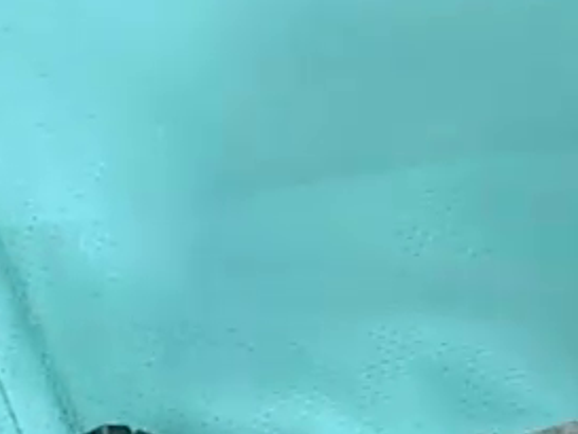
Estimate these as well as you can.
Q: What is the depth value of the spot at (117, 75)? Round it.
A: 14 centimeters
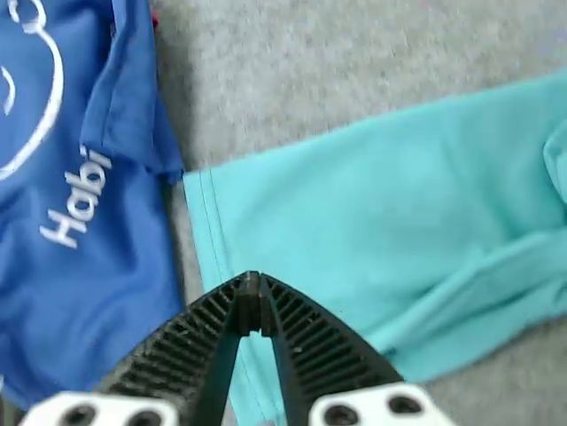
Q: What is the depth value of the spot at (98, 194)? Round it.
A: 22 centimeters
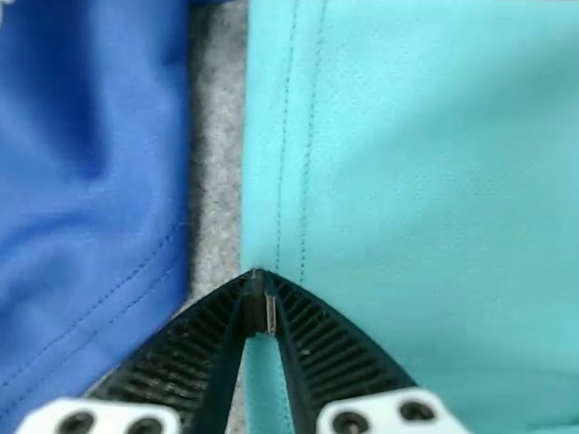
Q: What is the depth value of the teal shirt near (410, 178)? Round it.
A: 11 centimeters
